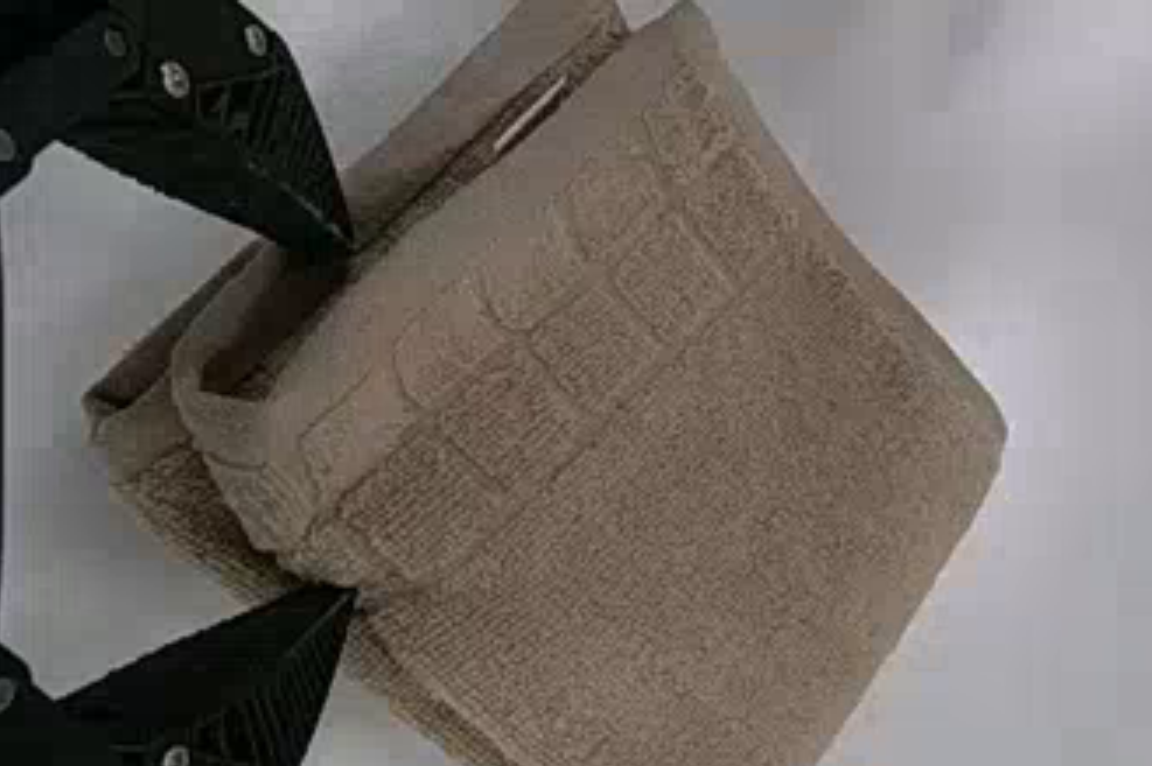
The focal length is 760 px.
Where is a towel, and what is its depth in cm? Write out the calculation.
Pixel: (597, 424)
Opposite edges: (355, 674), (844, 239)
Size in the image = √((844 − 355)² + (674 − 239)²) = 654 px
Physical size ≈ 18.2 cm
Depth = focal length × physical size ÷ size in the image = 760 × 18.2 ÷ 654 = 21.1 cm
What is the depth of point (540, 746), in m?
0.181
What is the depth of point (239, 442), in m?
0.153
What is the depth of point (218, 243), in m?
0.189
